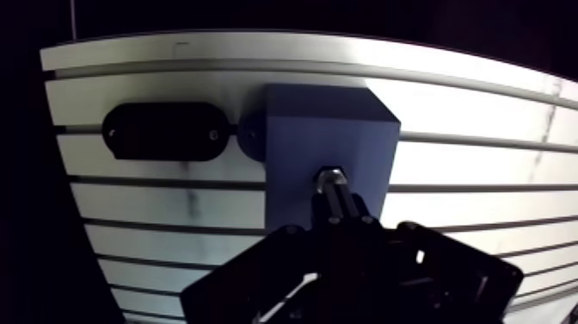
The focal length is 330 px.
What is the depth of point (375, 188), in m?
0.192
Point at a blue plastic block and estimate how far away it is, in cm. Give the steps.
Position in the image: (301, 138)
Endpoints: (265, 157), (393, 159)
Span in pixels = sqrt((393 - 265)^2 + (159 - 157)^2) = 128 px
True span ≈ 7.4 cm
Depth = focal length * true span / span in pixels = 330 * 7.4 / 128 = 19.1 cm
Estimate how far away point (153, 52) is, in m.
0.219
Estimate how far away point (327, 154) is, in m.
0.182
